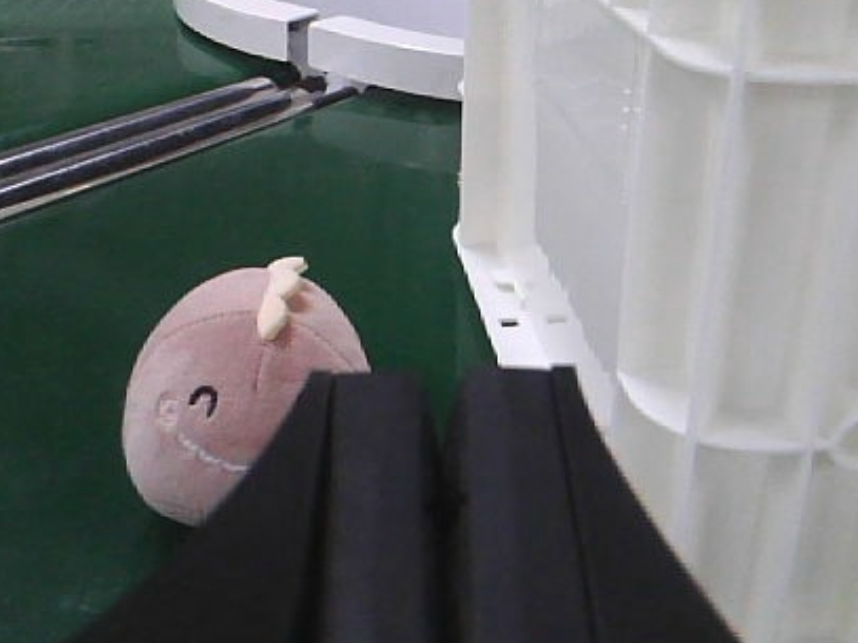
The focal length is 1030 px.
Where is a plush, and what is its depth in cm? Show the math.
Position in the image: (222, 393)
Edge pixels: (127, 467), (323, 291)
Apparent size = sqrt((323 - 127)^2 + (467 - 291)^2) = 263 px
Physical size ≈ 7.9 cm
Depth = focal length * physical size / apparent size = 1030 * 7.9 / 263 = 30.9 cm
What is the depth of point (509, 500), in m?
0.089
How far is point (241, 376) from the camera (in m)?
0.306
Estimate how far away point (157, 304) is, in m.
0.461
